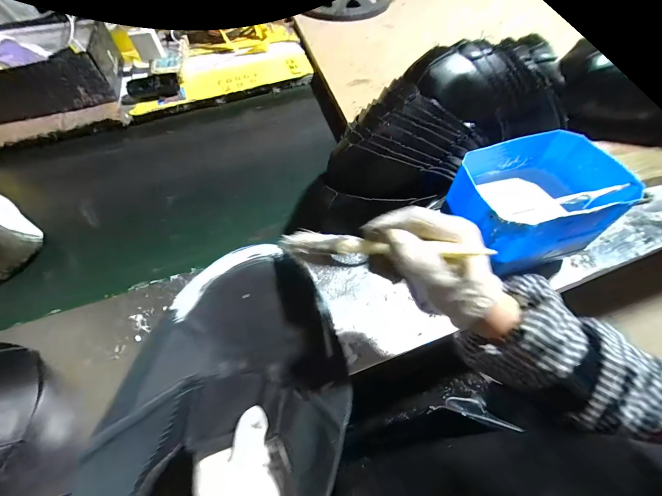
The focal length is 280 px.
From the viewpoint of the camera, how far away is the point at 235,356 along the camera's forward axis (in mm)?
268

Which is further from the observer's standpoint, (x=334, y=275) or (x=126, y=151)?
(x=126, y=151)

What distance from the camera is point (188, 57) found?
72.8 centimetres

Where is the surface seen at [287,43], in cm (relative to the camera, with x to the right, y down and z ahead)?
(-11.8, -55.7, 77.6)

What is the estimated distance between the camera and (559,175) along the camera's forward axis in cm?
42.4

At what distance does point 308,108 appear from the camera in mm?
707

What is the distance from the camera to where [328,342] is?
303mm

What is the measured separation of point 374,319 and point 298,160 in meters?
0.500

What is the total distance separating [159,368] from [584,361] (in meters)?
0.345

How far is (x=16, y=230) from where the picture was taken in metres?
0.444

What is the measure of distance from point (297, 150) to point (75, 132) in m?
0.482

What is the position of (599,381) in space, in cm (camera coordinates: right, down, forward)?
(22.7, 11.3, 24.1)

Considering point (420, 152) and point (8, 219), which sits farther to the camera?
point (8, 219)

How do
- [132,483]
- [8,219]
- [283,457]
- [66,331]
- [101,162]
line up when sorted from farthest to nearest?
[101,162]
[8,219]
[66,331]
[283,457]
[132,483]

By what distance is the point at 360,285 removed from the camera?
40.8 cm

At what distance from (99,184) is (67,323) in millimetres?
395

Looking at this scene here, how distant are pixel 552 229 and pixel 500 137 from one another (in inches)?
6.66

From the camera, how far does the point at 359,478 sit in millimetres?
321

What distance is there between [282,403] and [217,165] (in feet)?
2.027

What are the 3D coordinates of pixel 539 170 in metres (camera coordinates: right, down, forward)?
(0.318, -0.119, 0.435)

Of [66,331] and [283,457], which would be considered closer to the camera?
[283,457]

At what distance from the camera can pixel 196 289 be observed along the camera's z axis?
24.9 cm

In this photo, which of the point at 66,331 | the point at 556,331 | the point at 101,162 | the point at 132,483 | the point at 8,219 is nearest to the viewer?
the point at 132,483
